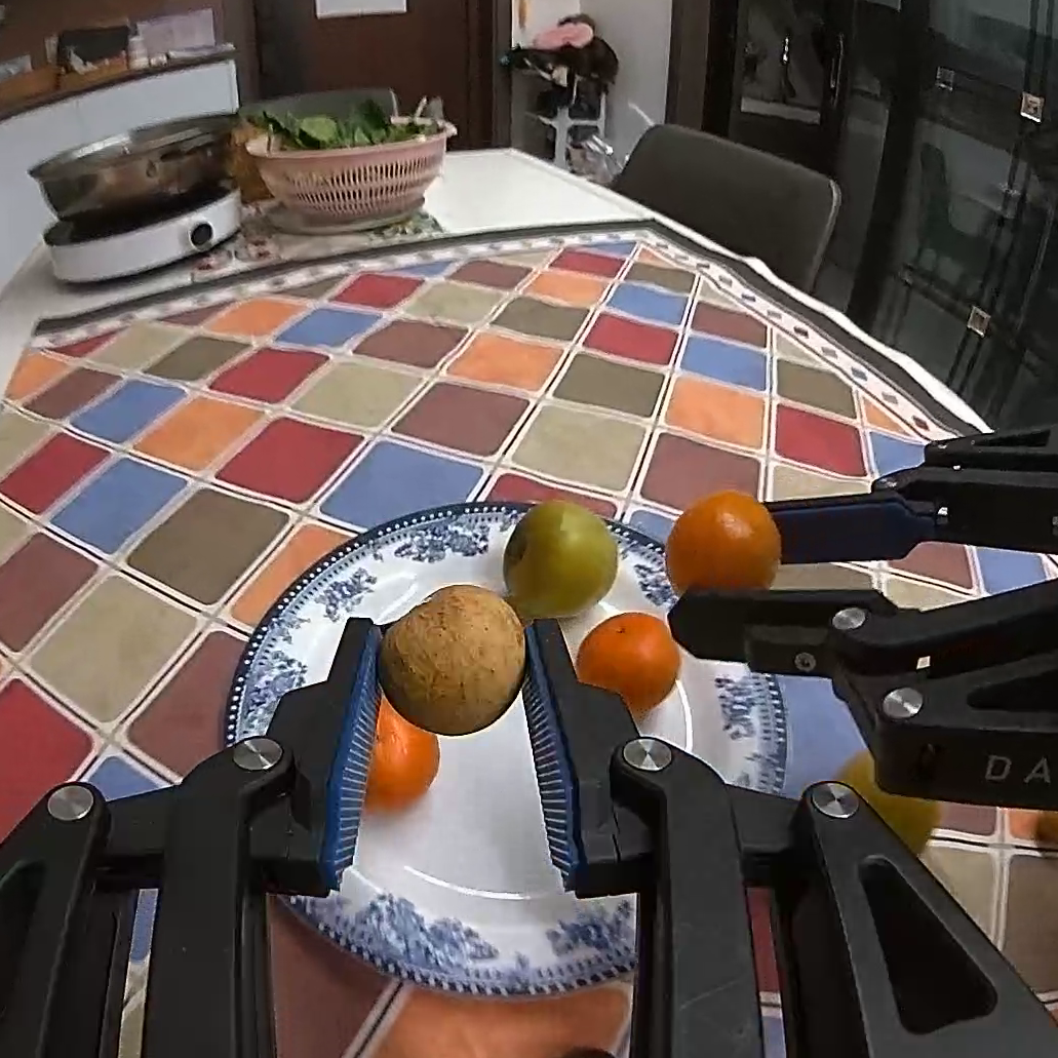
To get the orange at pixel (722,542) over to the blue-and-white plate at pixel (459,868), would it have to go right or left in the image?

left

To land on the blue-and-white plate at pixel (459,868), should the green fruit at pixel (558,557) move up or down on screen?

down

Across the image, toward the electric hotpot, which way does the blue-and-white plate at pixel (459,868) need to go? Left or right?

left

